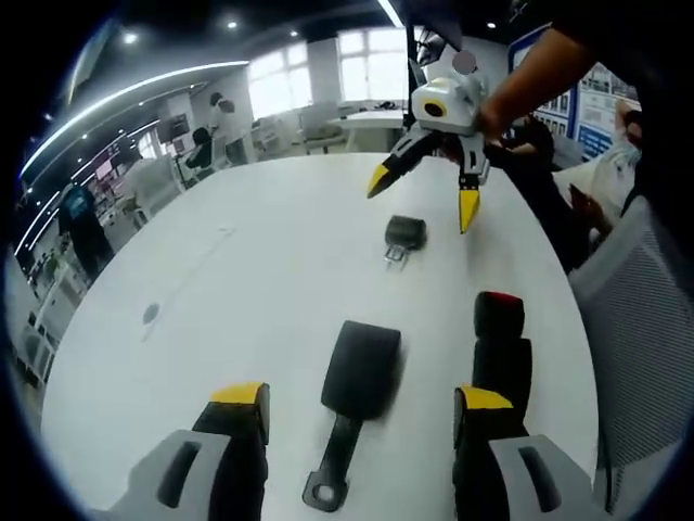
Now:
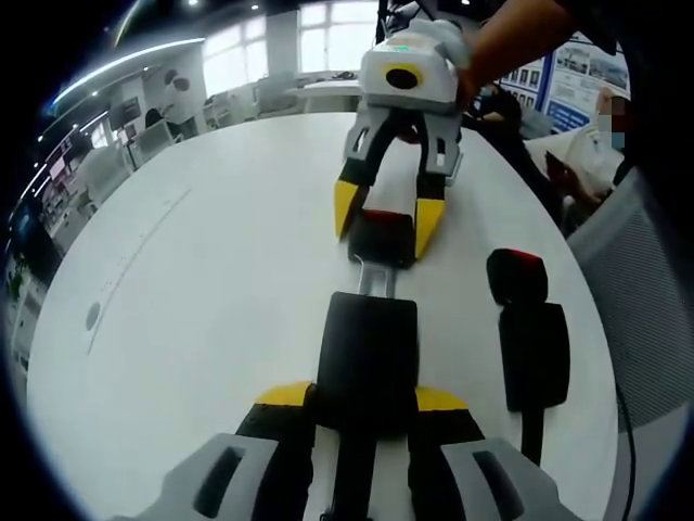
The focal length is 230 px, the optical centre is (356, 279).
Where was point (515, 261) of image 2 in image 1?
[495, 302]
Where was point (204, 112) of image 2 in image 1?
[251, 134]
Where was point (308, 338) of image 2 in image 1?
[328, 347]
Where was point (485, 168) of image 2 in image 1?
[501, 211]
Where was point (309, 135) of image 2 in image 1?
[348, 177]
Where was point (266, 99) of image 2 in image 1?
[311, 127]
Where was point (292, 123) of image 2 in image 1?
[334, 162]
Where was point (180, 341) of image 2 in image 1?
[233, 340]
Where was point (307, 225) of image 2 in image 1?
[338, 264]
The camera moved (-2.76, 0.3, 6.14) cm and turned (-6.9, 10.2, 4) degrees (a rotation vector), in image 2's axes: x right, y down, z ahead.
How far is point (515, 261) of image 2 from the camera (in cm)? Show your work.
Same point in image 1: (495, 302)
Lens distortion: too large to triangulate
Depth by eye ~ 15.0 cm
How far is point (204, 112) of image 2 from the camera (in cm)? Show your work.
Same point in image 1: (251, 134)
Lens distortion: too large to triangulate
Depth by eye ~ 246.4 cm
